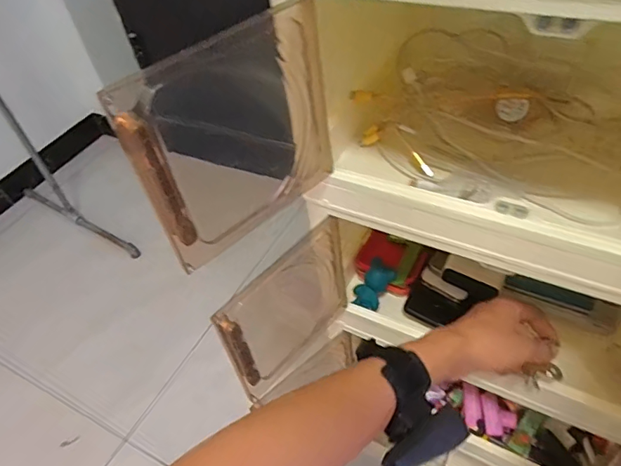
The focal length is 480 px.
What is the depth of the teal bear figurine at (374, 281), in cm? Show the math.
Endpoints: (381, 260), (356, 305)
Real size: about 6.3 cm
Apparent size = sqrt((381 - 356)^2 + (305 - 260)^2) = 51 px
Distance from the camera = focal length * real size / apparent size = 480 * 6.3 / 51 = 59.3 cm
